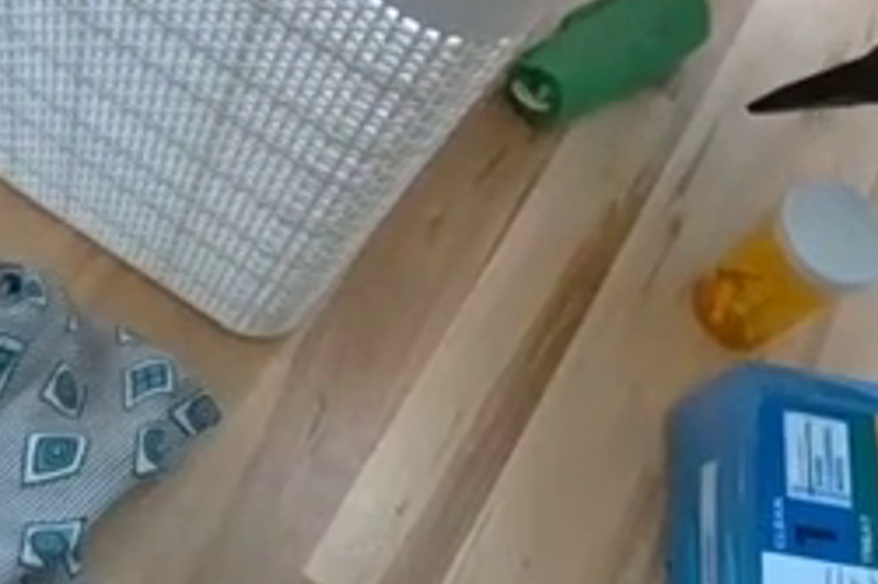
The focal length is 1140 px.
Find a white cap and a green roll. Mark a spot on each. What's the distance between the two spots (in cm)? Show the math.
White cap: at (837, 236), depth ≈ 41.2 cm
Green roll: at (617, 47), depth ≈ 46.9 cm
Difference across the image ≈ 11.2 cm
Depth difference = 46.9 - 41.2 = 5.7 cm
Distance = √(difference across the image² + depth difference²) = √(11.2² + 5.7²) = 12.6 cm
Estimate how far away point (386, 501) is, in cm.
40.1
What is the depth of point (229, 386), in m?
0.399
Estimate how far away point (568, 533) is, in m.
0.418
